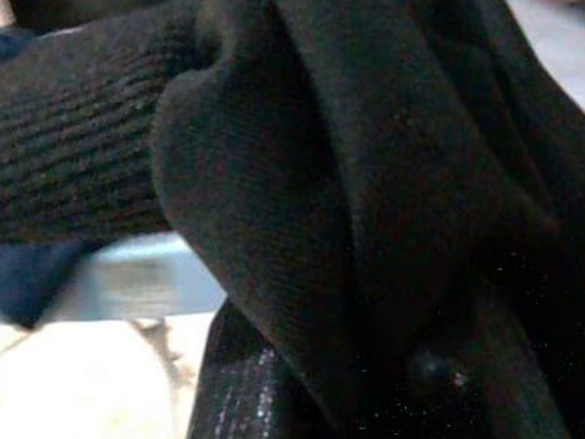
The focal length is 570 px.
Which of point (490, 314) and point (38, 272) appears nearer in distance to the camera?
point (490, 314)

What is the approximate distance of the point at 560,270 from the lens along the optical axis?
0.078 m

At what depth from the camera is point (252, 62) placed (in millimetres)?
60

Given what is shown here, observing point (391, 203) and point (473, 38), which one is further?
point (473, 38)

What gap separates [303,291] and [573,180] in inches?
1.94

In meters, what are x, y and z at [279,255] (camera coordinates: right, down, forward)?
(-0.001, 0.003, 0.056)

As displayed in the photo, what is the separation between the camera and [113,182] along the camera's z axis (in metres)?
0.069

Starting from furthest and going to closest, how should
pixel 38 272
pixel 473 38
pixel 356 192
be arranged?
pixel 38 272
pixel 473 38
pixel 356 192

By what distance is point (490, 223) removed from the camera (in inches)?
2.48

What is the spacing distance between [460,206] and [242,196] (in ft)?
0.075

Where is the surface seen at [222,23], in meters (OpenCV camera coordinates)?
(-0.008, -0.022, 0.063)

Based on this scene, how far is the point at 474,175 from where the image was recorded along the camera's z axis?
62 millimetres

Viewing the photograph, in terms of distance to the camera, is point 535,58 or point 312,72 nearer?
point 312,72

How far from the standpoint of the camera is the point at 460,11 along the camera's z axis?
0.091m

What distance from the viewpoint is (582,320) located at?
81 millimetres

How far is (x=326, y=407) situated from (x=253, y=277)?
0.016 meters

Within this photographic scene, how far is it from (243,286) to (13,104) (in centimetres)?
4.0

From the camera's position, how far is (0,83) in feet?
0.246

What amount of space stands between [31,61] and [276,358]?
0.051 m

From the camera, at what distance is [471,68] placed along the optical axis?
3.25 inches

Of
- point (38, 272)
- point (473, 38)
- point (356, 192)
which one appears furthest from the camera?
point (38, 272)

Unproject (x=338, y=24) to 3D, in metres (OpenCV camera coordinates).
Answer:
(0.005, -0.021, 0.061)
